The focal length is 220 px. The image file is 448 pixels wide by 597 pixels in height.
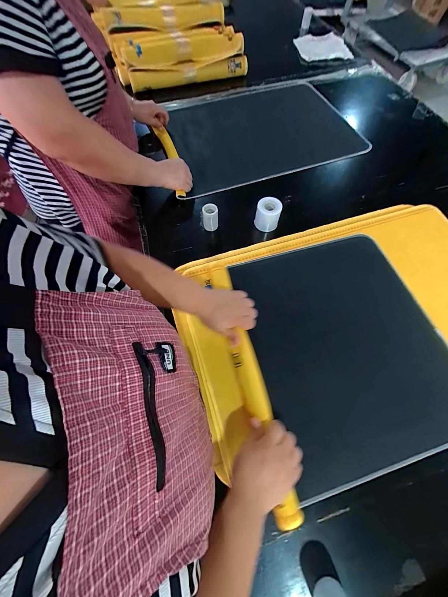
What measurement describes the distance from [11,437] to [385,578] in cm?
58.6

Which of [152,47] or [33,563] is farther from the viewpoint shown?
[152,47]

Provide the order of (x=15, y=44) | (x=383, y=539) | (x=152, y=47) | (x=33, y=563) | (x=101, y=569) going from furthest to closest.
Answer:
1. (x=152, y=47)
2. (x=383, y=539)
3. (x=15, y=44)
4. (x=101, y=569)
5. (x=33, y=563)

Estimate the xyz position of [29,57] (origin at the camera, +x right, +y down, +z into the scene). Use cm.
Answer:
(-30.6, -38.0, 34.3)

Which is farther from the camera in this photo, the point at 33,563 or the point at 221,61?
the point at 221,61

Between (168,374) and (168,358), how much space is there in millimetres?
19

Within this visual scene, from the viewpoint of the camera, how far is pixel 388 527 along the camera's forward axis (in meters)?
0.378

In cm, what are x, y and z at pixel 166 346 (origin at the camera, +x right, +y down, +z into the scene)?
(-7.1, 6.0, 27.0)

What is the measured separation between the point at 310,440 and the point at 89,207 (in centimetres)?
83.7

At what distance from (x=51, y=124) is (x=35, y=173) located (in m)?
0.238

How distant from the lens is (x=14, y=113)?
36.5cm

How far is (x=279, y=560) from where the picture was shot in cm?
36.3

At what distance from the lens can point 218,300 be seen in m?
0.439

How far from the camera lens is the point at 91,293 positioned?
225 millimetres

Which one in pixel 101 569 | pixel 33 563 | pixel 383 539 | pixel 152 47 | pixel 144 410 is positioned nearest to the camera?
pixel 33 563

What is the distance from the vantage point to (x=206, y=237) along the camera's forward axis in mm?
652

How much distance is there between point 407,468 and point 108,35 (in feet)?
5.458

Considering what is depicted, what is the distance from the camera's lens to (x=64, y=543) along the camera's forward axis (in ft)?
0.433

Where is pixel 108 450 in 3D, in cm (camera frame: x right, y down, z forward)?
(-9.1, 12.0, 17.1)

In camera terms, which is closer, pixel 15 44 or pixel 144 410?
pixel 144 410

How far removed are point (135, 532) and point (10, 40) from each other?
0.626 metres

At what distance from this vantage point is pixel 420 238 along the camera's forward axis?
607 millimetres

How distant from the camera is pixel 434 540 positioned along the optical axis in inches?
14.86
